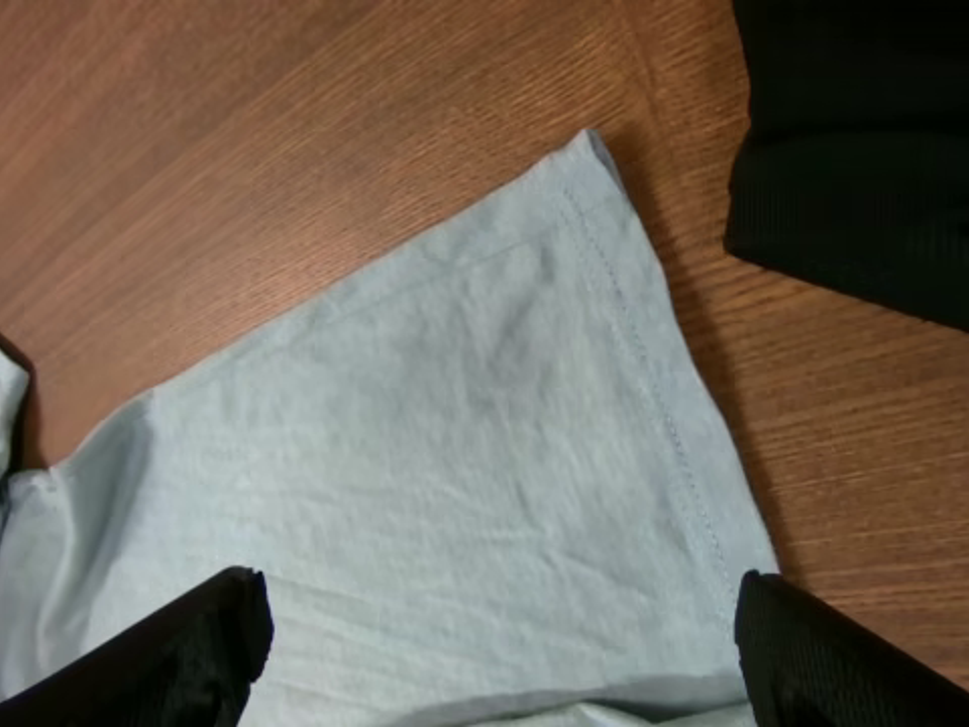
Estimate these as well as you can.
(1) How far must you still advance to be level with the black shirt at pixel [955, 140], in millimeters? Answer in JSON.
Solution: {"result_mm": 87}
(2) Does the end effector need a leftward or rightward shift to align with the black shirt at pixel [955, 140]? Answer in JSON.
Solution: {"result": "right"}
